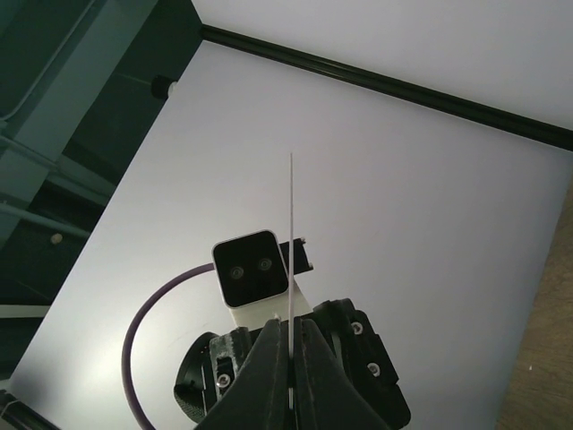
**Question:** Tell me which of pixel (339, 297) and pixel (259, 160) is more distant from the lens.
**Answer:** pixel (259, 160)

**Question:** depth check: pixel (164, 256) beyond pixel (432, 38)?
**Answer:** yes

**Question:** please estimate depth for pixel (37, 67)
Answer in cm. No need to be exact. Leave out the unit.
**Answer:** 229

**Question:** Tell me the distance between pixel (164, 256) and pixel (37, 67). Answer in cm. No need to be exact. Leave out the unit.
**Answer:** 227

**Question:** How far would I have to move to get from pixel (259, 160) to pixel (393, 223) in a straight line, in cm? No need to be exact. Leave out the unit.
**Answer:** 35

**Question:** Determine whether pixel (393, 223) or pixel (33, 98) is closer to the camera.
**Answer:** pixel (393, 223)

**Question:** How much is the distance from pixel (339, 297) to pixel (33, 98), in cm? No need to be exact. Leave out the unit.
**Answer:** 247

